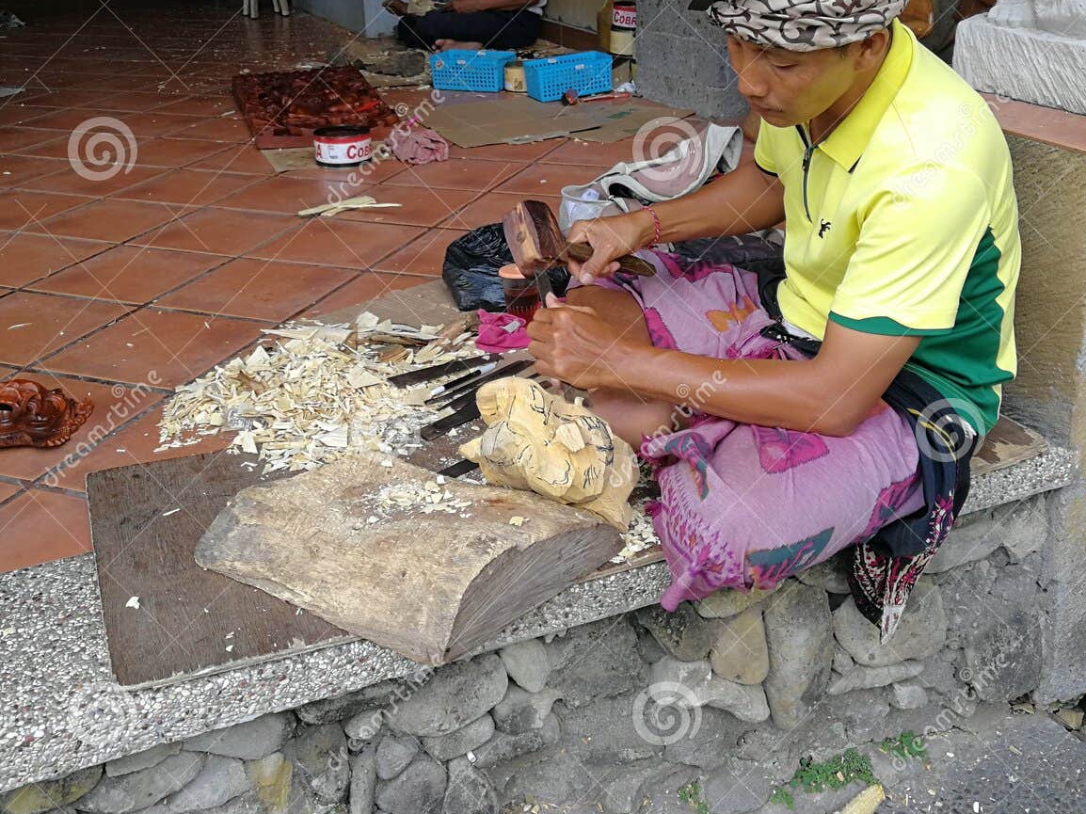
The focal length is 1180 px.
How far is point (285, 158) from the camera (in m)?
5.098
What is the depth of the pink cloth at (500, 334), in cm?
294.1
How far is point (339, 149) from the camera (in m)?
4.918
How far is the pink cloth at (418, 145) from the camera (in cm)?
504.3
